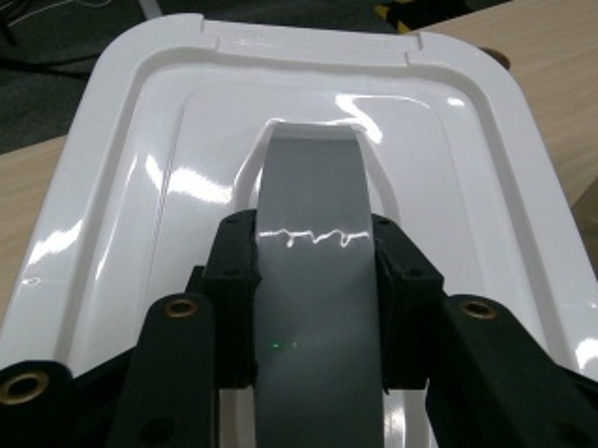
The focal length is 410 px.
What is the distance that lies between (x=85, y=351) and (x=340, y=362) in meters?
0.059

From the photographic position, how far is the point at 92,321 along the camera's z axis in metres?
0.094

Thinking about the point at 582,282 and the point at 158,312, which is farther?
the point at 582,282

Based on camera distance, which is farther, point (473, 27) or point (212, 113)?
point (473, 27)

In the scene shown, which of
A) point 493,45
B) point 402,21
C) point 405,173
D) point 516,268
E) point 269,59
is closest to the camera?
point 516,268

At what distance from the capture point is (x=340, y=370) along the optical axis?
7.7 cm

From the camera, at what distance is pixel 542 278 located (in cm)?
11.6

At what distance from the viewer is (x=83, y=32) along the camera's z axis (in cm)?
157.2

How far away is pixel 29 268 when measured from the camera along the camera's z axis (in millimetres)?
93

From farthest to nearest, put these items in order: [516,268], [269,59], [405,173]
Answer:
[269,59] > [405,173] > [516,268]

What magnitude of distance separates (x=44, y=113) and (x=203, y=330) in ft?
5.051

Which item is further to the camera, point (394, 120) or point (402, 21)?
point (402, 21)

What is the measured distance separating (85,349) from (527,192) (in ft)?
0.457

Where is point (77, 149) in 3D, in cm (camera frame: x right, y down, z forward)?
(-6.9, -2.3, 12.2)

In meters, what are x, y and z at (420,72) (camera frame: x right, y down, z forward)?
(0.051, -0.064, 0.174)

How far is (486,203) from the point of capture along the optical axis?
0.140m

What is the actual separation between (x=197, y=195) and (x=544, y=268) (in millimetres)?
102

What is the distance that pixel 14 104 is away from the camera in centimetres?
131.7

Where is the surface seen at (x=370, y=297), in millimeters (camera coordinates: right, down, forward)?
(14, 15, 82)

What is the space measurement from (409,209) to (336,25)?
1.762m

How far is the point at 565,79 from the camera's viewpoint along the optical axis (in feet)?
1.526

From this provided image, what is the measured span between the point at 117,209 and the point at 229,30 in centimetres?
9.9

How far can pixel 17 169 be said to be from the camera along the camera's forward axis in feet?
1.143
